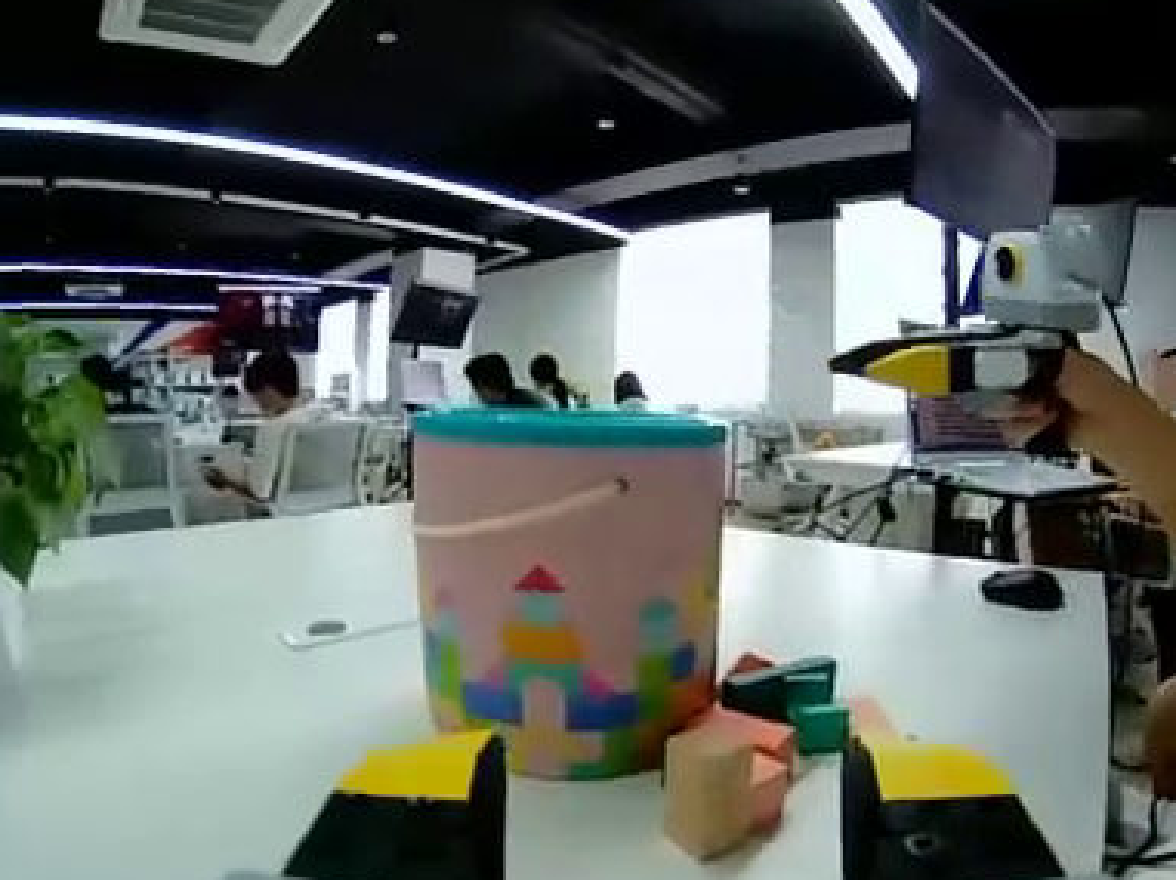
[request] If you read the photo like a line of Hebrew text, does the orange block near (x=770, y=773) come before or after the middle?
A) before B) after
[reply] A
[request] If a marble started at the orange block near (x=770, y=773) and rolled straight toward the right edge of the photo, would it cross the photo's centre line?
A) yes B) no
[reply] B
